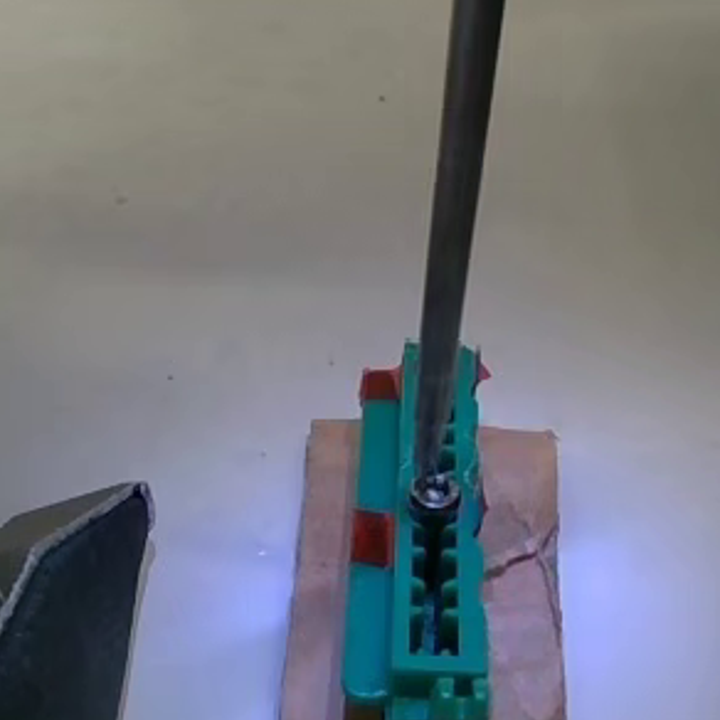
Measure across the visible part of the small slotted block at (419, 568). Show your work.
Actual size ≈ 1.3 cm
Endpoints: (351, 568), (482, 568)
Apparent size = 482 - 351 = 131 px
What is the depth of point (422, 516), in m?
0.09
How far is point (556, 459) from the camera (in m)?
0.11
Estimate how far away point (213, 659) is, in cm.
9.7
